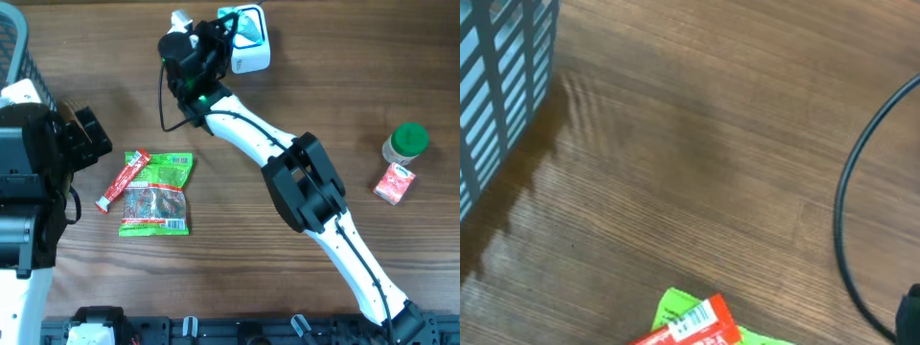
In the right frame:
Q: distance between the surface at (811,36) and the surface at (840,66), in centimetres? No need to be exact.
about 4 cm
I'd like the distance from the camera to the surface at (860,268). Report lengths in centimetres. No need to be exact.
about 43 cm
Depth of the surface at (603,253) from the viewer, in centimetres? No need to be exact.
about 39 cm
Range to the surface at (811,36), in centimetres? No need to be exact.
about 52 cm
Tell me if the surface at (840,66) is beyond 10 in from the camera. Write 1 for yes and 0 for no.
1
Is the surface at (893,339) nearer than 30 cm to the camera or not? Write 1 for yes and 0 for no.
0
